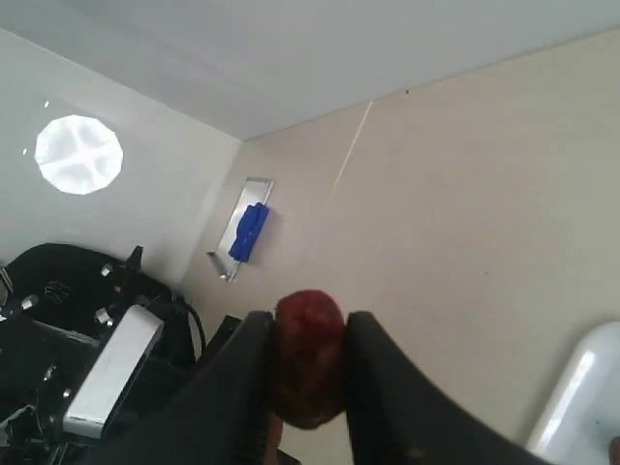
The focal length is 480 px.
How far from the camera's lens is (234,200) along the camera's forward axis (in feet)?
5.53

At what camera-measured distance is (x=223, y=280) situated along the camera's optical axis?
136.9 centimetres

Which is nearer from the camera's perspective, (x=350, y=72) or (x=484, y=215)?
(x=484, y=215)

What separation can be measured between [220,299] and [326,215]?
0.58 m

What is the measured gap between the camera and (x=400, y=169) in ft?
2.19

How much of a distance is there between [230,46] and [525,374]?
0.78 meters

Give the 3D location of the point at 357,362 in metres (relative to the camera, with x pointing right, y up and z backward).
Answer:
(0.010, -0.031, -0.099)

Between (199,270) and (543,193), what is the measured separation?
1.50 m

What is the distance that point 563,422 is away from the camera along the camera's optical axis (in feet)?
1.00

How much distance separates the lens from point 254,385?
0.09 m

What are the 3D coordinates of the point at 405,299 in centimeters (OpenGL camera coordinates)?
(10.6, -9.4, -52.4)

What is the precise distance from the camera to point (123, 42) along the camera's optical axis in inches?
47.75

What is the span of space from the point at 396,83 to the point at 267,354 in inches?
27.64

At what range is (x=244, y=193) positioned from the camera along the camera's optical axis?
1591 millimetres

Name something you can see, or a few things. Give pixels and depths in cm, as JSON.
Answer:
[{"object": "blue fitting", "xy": [249, 232], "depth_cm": 123.2}]

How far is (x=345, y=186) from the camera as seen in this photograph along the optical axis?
2.714 feet

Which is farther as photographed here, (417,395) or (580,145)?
(580,145)

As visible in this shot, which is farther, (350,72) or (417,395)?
(350,72)
